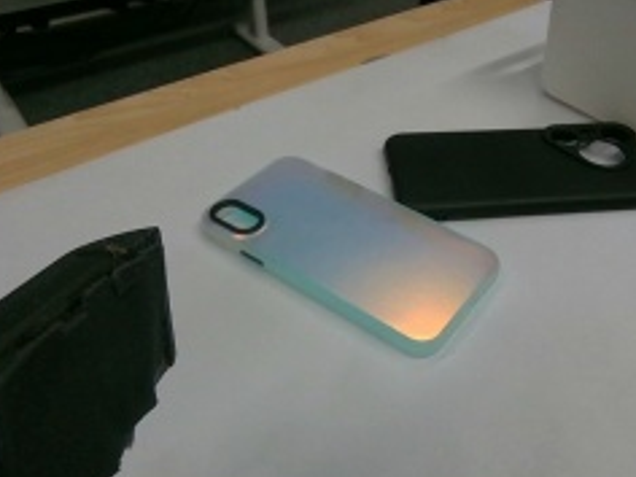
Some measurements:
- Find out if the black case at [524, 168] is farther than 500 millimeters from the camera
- Nope
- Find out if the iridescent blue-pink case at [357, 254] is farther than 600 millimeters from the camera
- Nope
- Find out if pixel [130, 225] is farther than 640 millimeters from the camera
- Nope
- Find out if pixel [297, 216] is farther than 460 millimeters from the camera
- Nope
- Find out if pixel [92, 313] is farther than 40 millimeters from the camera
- Yep
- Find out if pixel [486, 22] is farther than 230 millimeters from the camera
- Yep
